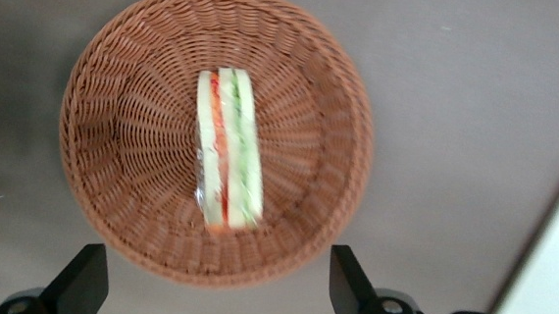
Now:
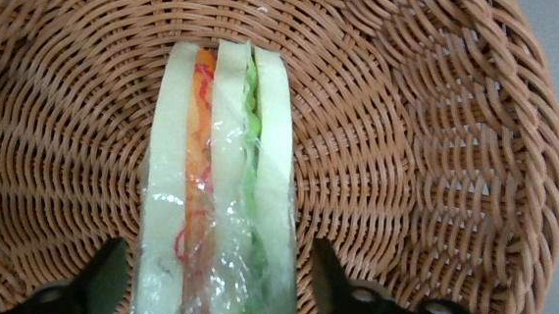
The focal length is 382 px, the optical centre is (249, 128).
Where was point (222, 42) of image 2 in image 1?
[219, 68]
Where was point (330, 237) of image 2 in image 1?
[283, 151]
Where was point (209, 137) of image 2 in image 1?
[220, 108]
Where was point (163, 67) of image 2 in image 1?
[196, 82]
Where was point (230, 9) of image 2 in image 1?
[221, 51]
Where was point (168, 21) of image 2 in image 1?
[194, 61]
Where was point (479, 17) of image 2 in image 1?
[318, 46]
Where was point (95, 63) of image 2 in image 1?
[164, 84]
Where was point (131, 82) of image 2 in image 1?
[182, 91]
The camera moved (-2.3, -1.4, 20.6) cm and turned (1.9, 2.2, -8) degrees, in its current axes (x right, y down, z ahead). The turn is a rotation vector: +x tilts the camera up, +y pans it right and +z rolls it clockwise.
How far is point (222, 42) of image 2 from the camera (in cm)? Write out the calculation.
Same point in image 1: (219, 68)
Lens distortion: small
With the camera's turn undone = (219, 68) rotated by (-1.9, -2.2, 8) degrees = (212, 76)
Disparity in y = 76 - 42 = 34 px
Pixels from centre = 76 - 128 = -52 px
Depth = (focal length * move down - pixels from centre * move ahead) / disparity = (382 * (-1.4) - (-52) * 20.6) / 34 = (-534.8 - (-1071.2)) / 34 = 536.4 / 34 = 15.8 cm
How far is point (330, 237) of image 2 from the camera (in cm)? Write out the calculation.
Same point in image 1: (283, 151)
Lens distortion: small
With the camera's turn undone = (283, 151) rotated by (-1.9, -2.2, 8) degrees = (264, 167)
Disparity in y = 167 - 237 = -70 px
Pixels from centre = 167 - 128 = 39 px
Depth = (focal length * move down - pixels from centre * move ahead) / disparity = (382 * (-1.4) - 39 * 20.6) / (-70) = (-534.8 - 803.4) / (-70) = -1338.2 / (-70) = 19.1 cm
